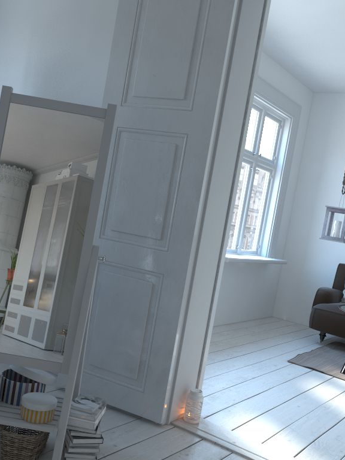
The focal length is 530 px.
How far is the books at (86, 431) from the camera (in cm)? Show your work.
Endpoints: (67, 430), (101, 429)
Actual span ~ 14.2 cm
Span in pixels = sqrt((101 - 67)**2 + (430 - 429)**2) = 34 px
Distance = focal length * actual span / span in pixels = 530 * 14.2 / 34 = 221.4 cm
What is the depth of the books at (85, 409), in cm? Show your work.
Endpoints: (70, 407), (105, 406)
Actual span ~ 14.8 cm
Span in pixels = sqrt((105 - 70)**2 + (407 - 406)**2) = 35 px
Distance = focal length * actual span / span in pixels = 530 * 14.8 / 35 = 224.1 cm
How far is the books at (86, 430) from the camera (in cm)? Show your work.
Endpoints: (66, 428), (100, 428)
Actual span ~ 14.1 cm
Span in pixels = 100 - 66 = 34 px
Distance = focal length * actual span / span in pixels = 530 * 14.1 / 34 = 219.8 cm
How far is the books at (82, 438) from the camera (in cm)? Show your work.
Endpoints: (66, 436), (103, 442)
Actual span ~ 16.0 cm
Span in pixels = sqrt((103 - 66)**2 + (442 - 436)**2) = 37 px
Distance = focal length * actual span / span in pixels = 530 * 16.0 / 37 = 229.2 cm
